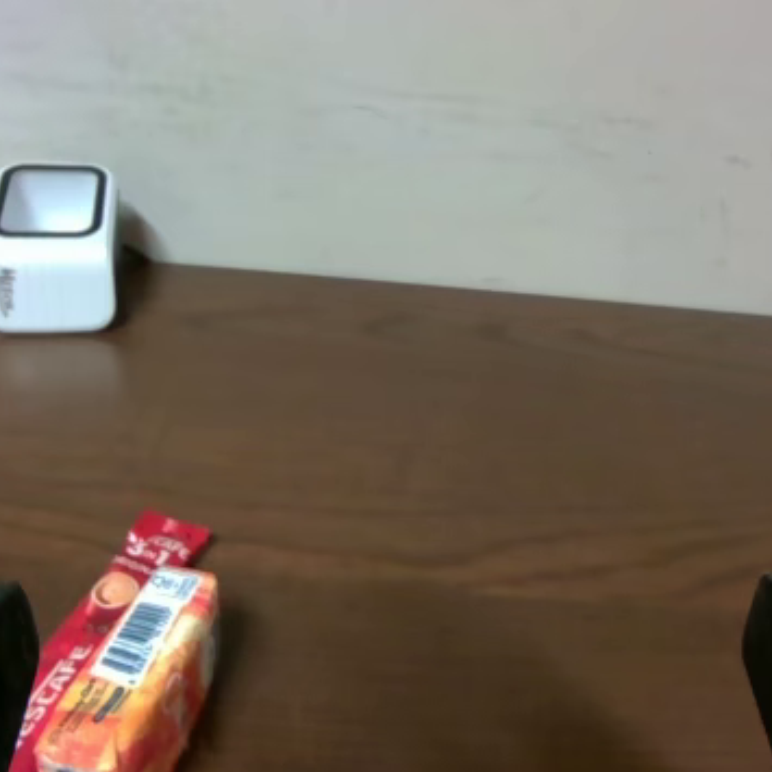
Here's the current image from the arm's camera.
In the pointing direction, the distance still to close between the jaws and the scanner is 37.8 centimetres.
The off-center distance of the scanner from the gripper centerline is 22.0 centimetres left.
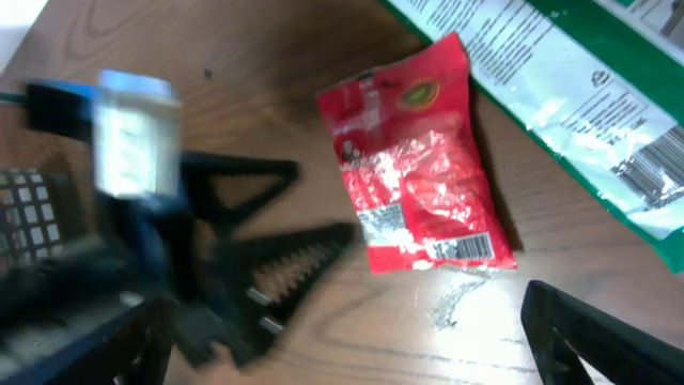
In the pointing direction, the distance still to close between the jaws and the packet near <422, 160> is 15.6 centimetres.
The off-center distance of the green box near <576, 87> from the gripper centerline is 13.6 centimetres right.
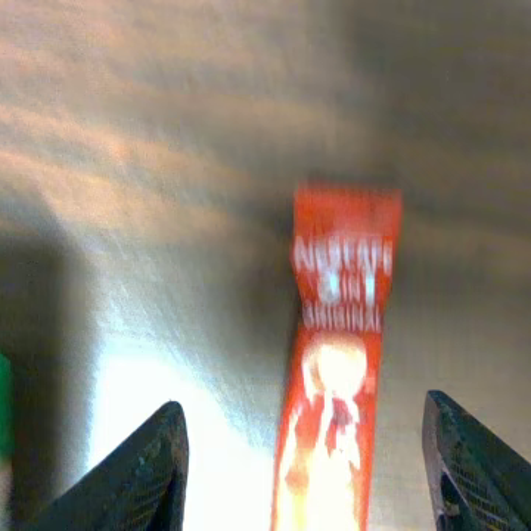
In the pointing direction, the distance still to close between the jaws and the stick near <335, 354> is 4.4 centimetres.
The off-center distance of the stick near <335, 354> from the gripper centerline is 1.2 centimetres right.
